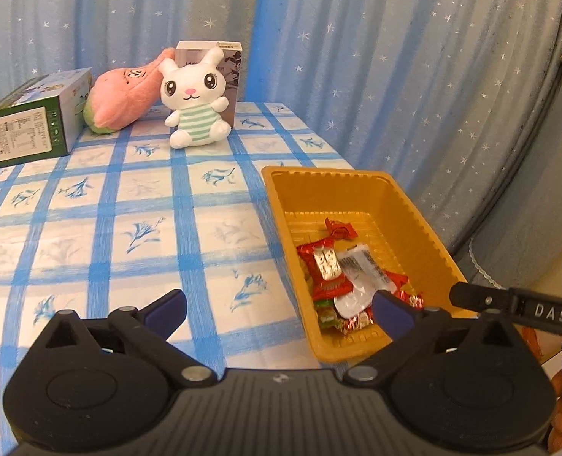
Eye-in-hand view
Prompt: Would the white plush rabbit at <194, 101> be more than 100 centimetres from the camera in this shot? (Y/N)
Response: N.

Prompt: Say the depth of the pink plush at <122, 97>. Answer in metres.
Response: About 0.462 metres.

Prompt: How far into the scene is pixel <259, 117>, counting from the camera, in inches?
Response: About 26.6 inches.

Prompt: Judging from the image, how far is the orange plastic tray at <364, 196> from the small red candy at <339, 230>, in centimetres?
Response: About 9.1 centimetres.

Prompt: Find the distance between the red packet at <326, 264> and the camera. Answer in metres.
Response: About 0.294 metres.

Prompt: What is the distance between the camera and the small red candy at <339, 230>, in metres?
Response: About 0.396 metres.

